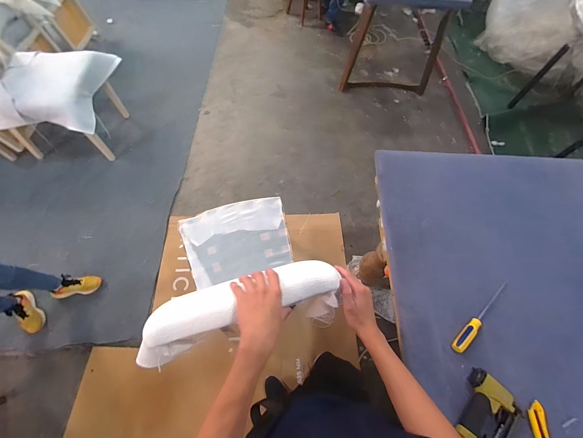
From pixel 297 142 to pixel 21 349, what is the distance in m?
2.060

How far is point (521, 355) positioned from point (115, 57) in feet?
8.510

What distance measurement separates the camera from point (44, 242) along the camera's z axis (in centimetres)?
166.5

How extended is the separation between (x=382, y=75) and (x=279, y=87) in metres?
0.988

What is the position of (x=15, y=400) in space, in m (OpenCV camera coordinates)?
(-1.354, 0.886, 1.294)

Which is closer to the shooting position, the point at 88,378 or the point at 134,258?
the point at 88,378

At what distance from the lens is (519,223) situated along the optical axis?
0.982 m

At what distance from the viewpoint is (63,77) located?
1.575 metres

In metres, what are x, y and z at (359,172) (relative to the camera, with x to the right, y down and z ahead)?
(0.505, -0.343, 1.966)

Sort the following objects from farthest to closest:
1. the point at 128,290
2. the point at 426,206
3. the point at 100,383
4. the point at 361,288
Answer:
1. the point at 128,290
2. the point at 100,383
3. the point at 426,206
4. the point at 361,288

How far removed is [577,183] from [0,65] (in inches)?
121.86

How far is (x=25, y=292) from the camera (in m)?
1.455

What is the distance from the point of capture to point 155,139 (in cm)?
203.4

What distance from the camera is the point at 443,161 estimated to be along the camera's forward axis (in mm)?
1050

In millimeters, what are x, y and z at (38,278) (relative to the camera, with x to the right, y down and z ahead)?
(-1287, 303, 1341)

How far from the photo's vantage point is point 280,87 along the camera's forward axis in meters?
2.355

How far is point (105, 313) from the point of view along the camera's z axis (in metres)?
1.451

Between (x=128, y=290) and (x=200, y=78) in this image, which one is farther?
(x=200, y=78)

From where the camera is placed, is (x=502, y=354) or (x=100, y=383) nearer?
(x=502, y=354)

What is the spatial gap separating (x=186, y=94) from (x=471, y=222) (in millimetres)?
2318

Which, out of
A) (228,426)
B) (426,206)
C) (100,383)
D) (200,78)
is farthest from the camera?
(200,78)

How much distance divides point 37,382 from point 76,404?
21.7cm

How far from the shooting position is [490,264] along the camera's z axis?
2.885ft
